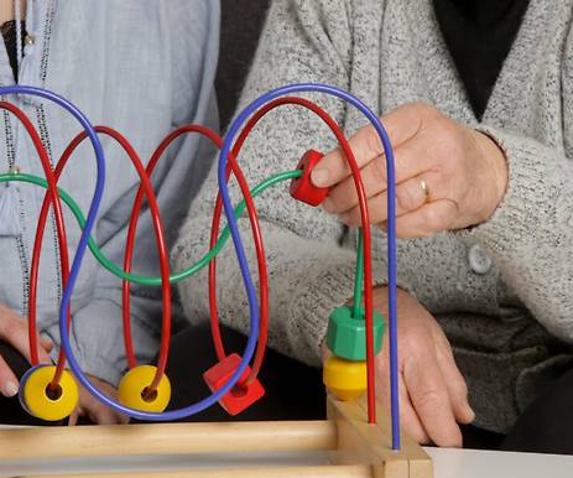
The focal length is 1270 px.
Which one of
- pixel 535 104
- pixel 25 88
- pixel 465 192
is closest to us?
pixel 25 88

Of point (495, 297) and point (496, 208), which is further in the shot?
point (495, 297)

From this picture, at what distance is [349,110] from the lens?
139cm

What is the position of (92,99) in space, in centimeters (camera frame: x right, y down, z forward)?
(-23, -16, 147)

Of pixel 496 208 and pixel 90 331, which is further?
pixel 90 331

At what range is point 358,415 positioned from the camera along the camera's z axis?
0.93m

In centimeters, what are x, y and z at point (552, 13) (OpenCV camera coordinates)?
(28, -24, 133)

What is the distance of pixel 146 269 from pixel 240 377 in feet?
2.27

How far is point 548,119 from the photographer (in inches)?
51.7

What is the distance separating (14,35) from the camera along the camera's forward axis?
56.5 inches

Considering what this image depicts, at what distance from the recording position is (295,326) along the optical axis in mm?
1222

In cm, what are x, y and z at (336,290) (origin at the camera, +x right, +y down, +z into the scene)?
(5, 5, 119)

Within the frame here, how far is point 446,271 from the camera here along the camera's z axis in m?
1.37

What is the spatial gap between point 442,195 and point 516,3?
1.64ft

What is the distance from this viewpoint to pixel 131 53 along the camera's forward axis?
1.51 metres

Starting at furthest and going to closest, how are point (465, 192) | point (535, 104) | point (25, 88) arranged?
point (535, 104) → point (465, 192) → point (25, 88)

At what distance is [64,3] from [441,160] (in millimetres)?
679

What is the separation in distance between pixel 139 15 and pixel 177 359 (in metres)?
0.46

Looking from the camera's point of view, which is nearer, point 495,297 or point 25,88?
point 25,88

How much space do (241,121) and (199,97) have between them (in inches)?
30.4

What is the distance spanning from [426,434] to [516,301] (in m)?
0.31

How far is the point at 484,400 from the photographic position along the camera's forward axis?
1.37 meters

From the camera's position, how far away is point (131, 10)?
1.51 m
